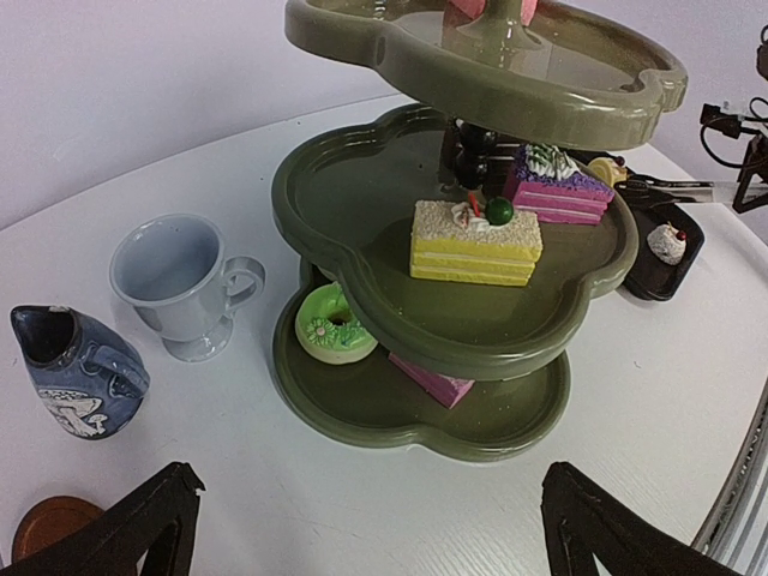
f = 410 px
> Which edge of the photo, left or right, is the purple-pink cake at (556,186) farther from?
left
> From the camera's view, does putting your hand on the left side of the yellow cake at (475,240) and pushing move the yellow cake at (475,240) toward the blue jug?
no
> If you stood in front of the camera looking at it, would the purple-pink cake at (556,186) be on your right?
no
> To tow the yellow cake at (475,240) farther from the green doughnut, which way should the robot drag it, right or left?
right
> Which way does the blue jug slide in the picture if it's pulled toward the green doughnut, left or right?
right
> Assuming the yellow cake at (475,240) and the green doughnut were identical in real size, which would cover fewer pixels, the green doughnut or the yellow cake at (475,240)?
the green doughnut
